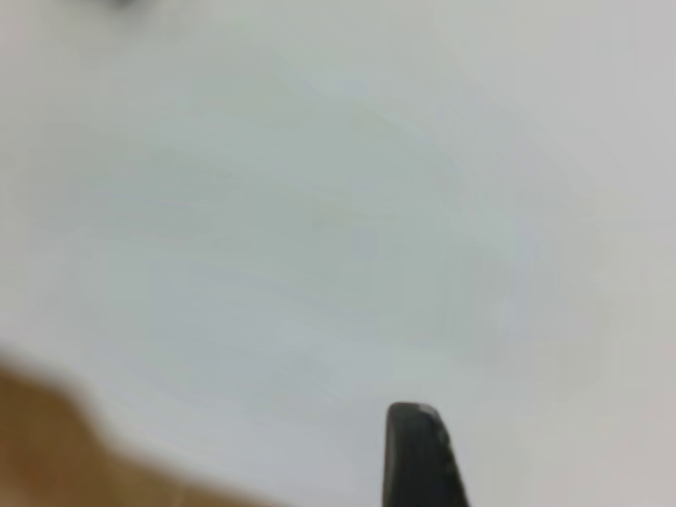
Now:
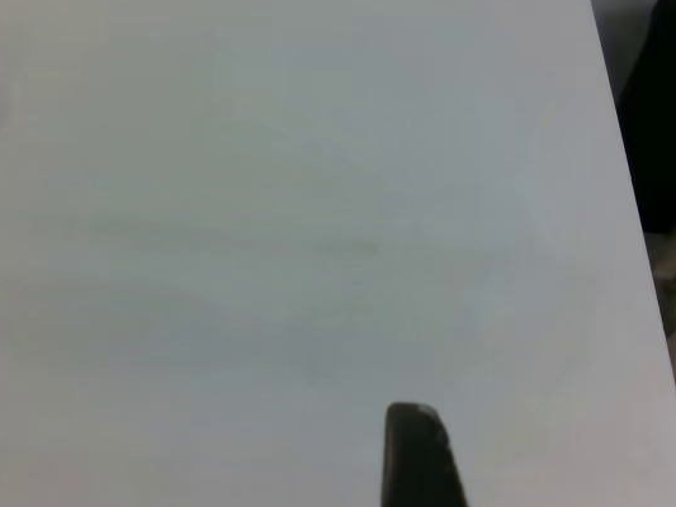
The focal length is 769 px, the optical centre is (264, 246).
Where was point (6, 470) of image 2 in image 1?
[130, 349]
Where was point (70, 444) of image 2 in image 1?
[192, 339]
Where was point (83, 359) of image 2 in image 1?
[218, 261]
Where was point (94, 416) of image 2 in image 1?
[219, 318]
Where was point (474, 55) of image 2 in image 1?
out of view
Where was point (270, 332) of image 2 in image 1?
[406, 277]
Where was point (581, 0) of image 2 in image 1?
out of view
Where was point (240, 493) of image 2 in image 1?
[345, 427]
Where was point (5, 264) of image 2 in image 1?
[161, 152]
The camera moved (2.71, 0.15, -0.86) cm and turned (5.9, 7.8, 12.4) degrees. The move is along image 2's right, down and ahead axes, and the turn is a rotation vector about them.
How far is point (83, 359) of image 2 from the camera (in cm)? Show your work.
Same point in image 1: (218, 261)
Lens distortion: small
Without the rotation = (218, 261) rotated by (-5.9, -7.8, -12.4) degrees = (124, 362)
Disparity in x = 124 - 83 = 41 px
Pixels from centre = 124 - 264 = -140 px
Depth = (focal length × move right - pixels from centre × move ahead) / disparity = (769 × 2.71 - (-140) × (-0.86)) / 41 = (2083.99 - 120.4) / 41 = 1963.59 / 41 = 47.9 cm
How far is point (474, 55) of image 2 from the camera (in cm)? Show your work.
Same point in image 1: out of view, so can't triangulate
Estimated depth ≈ 63.8 cm
